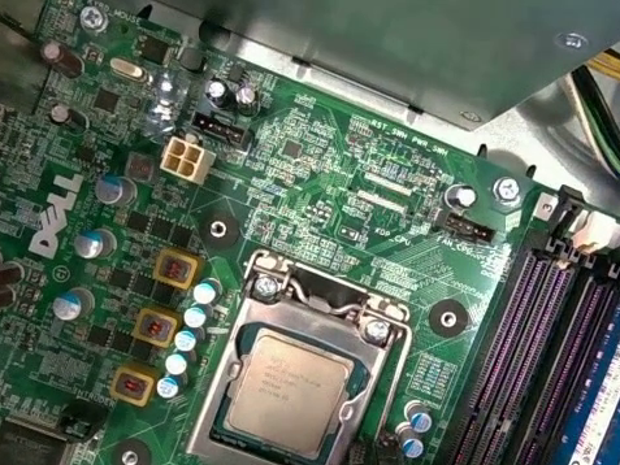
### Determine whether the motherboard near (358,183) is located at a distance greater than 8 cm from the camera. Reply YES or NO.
YES

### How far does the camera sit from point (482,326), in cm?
15.7 cm

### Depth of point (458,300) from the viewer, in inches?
6.2 in

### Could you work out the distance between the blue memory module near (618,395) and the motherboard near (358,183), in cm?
9.5 cm

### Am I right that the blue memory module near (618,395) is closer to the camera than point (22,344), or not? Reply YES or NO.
YES

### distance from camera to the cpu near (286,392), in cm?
15.2 cm

